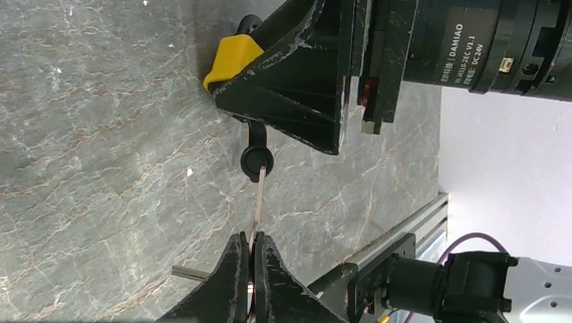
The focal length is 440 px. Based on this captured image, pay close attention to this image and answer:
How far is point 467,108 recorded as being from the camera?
2.406 feet

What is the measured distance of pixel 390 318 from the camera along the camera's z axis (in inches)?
21.49

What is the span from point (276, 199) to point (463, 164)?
51.8 cm

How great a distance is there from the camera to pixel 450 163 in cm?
76.7

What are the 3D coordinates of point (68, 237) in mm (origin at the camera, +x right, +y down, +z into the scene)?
(-103, 36, 197)

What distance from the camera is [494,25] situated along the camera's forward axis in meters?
0.191

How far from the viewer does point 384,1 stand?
18.1cm

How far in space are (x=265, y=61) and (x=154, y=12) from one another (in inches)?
2.76

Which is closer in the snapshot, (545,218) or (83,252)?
(83,252)

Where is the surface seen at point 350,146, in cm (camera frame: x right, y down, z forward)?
(6.4, -1.4, 44.7)

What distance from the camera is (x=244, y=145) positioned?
304mm

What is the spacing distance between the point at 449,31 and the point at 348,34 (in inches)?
1.90

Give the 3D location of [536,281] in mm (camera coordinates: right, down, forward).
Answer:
(238, 115, 419)

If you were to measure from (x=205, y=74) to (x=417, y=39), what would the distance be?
129 millimetres

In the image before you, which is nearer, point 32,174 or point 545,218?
point 32,174

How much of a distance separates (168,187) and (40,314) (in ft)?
0.305

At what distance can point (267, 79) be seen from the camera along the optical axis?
0.227 meters

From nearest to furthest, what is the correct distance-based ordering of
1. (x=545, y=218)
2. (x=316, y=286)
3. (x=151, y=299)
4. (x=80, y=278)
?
(x=80, y=278)
(x=151, y=299)
(x=316, y=286)
(x=545, y=218)

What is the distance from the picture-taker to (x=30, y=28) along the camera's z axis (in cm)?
18.0

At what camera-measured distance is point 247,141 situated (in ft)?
1.007

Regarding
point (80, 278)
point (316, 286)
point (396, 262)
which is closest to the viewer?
point (80, 278)

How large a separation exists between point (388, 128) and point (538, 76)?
0.337 meters

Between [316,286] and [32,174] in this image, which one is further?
[316,286]
